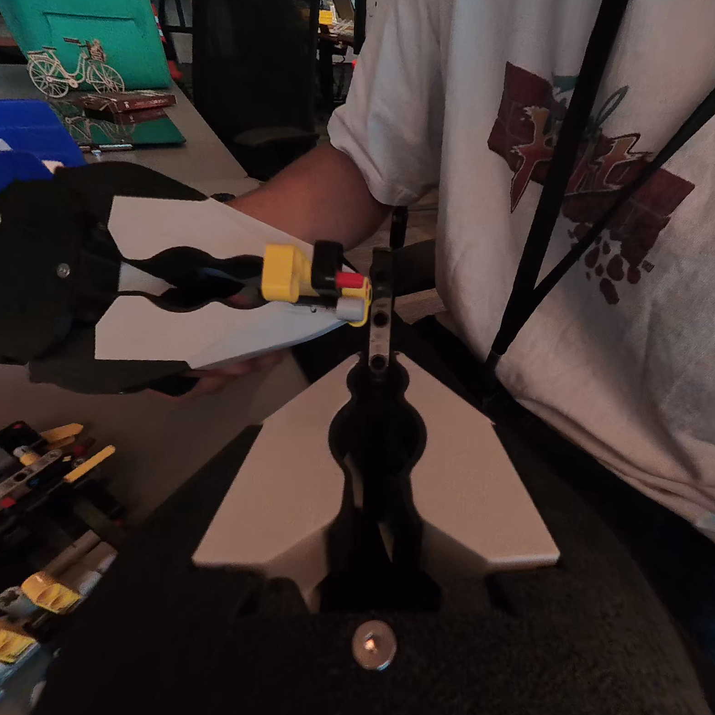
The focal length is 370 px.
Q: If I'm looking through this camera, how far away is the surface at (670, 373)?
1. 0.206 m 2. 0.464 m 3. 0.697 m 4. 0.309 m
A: 1.
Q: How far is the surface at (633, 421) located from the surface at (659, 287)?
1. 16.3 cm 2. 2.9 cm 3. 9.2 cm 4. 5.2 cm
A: 3.
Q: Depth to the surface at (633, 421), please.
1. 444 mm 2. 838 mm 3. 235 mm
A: 3.
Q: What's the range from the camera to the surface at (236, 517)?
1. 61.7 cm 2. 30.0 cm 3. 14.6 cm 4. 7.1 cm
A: 4.
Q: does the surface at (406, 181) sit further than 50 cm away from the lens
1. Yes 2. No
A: 2.
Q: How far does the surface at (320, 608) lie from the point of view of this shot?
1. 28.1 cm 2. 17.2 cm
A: 2.
